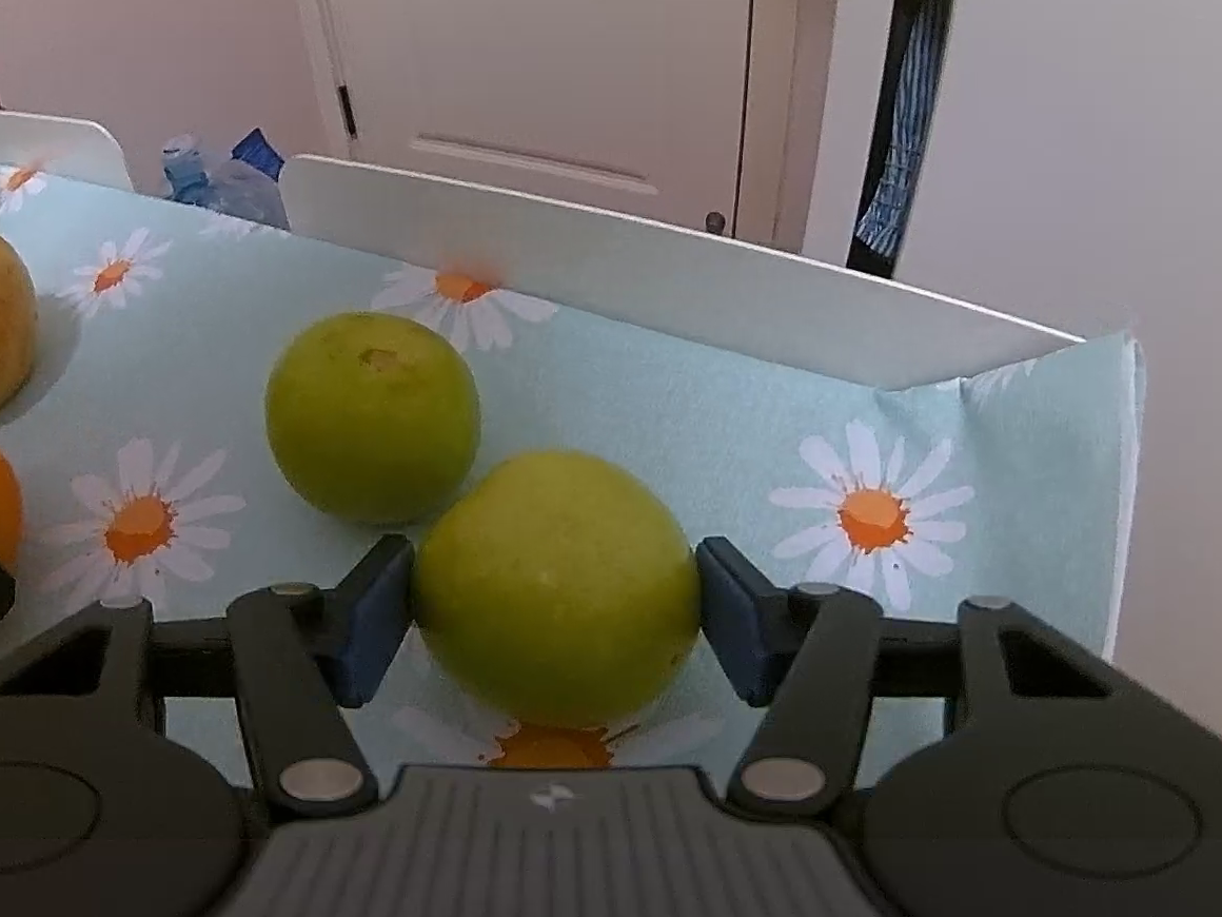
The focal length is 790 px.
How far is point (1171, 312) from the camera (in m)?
0.216
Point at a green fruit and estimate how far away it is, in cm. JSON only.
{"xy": [552, 590], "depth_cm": 11.6}
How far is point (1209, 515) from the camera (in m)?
0.259
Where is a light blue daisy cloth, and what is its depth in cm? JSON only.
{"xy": [921, 500], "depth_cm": 18.3}
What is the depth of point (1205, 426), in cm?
23.6
